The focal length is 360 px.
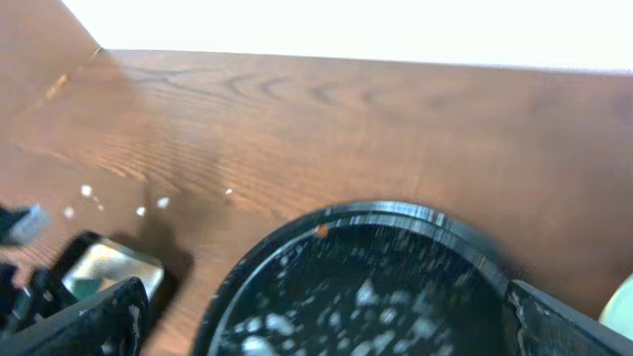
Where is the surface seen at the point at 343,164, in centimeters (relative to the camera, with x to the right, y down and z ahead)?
(3.8, -2.0, 51.0)

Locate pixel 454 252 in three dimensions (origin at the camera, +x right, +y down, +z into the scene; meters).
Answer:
(0.150, 0.081, 0.388)

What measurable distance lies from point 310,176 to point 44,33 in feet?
2.623

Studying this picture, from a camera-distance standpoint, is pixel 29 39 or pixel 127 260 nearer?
pixel 127 260

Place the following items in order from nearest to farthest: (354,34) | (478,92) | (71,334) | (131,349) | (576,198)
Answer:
(71,334), (131,349), (576,198), (478,92), (354,34)

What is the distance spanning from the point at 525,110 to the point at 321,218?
31.3cm

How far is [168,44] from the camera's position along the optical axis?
840 millimetres

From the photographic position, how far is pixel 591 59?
48.2 cm

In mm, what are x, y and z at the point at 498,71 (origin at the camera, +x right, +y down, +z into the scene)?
(276, -162, 539)

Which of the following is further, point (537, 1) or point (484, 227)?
point (537, 1)

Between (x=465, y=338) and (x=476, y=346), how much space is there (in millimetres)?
11

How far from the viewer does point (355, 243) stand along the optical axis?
0.427 metres

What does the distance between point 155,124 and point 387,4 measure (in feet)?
1.548

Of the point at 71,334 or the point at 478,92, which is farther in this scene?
the point at 478,92

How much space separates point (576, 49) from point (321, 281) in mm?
459

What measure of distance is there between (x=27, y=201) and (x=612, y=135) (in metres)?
0.918

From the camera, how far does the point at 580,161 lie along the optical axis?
41.7 centimetres

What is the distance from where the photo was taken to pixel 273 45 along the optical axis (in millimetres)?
697

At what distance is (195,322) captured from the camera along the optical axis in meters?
0.425

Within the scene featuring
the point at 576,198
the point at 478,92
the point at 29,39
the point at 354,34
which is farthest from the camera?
the point at 29,39

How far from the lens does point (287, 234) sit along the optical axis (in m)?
0.444

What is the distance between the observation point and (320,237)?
444 millimetres

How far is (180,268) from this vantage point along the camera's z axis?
0.476 meters
